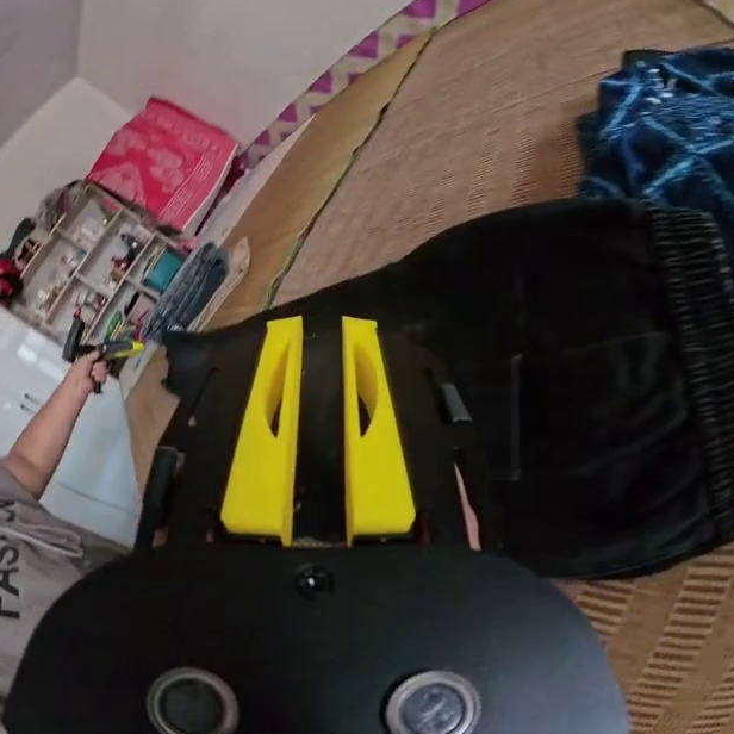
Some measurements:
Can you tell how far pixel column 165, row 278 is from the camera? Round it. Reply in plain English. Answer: I'd estimate 252 cm.
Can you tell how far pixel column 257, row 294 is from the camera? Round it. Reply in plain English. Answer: I'd estimate 77 cm.
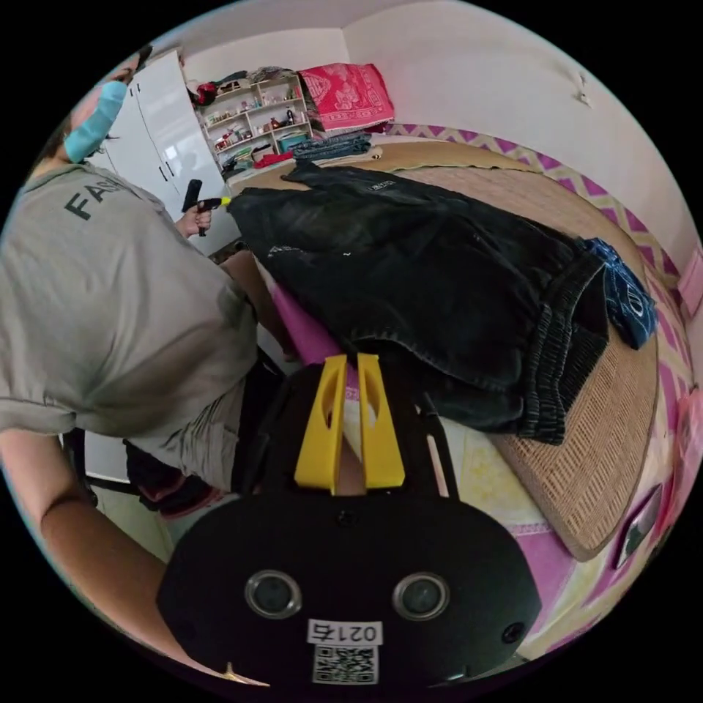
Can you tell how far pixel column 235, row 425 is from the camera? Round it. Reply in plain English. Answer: I'd estimate 36 cm.
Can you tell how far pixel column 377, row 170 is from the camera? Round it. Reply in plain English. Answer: I'd estimate 59 cm.
